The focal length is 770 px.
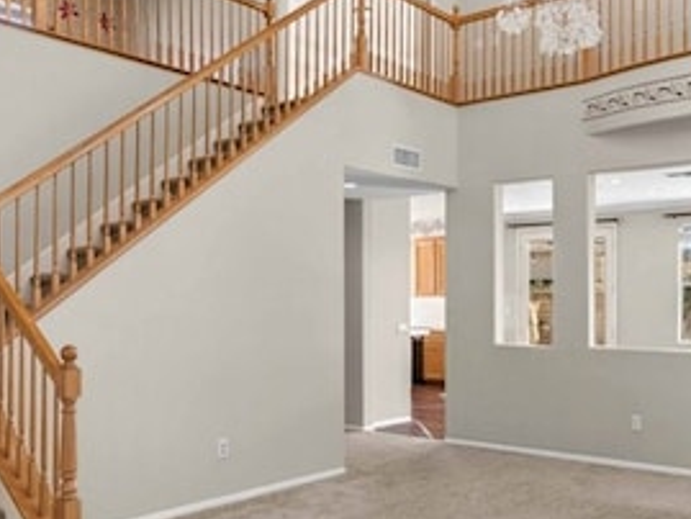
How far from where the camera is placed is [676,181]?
788cm

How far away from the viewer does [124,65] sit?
6.06m

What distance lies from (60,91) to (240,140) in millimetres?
1278

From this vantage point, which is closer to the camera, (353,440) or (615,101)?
(615,101)

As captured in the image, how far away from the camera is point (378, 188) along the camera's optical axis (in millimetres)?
7524

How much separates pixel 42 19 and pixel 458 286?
4.07m

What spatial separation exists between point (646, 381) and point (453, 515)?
2.21 m

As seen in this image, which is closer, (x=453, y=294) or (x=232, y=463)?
(x=232, y=463)

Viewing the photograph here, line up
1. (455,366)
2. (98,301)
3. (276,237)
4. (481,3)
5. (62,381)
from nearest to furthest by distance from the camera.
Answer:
(62,381), (98,301), (276,237), (455,366), (481,3)

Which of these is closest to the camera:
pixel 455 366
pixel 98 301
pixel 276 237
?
pixel 98 301

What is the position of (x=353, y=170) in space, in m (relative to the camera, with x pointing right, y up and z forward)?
(0.09, 0.73, 6.44)

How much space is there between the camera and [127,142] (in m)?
6.02

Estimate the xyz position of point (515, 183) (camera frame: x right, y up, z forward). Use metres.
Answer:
(1.60, 0.70, 7.09)

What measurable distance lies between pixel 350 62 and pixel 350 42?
289 mm

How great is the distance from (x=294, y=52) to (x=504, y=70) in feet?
7.03

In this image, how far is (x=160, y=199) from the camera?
549cm

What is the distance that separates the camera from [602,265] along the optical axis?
9855 mm

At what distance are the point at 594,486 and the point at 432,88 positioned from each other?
3.88 m

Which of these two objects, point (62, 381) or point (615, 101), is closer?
point (62, 381)

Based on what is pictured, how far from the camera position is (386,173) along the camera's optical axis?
6.65 metres

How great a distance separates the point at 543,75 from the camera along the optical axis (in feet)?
23.3

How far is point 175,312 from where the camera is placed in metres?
5.02

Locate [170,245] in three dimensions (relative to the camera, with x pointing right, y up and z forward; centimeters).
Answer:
(-109, 8, 500)
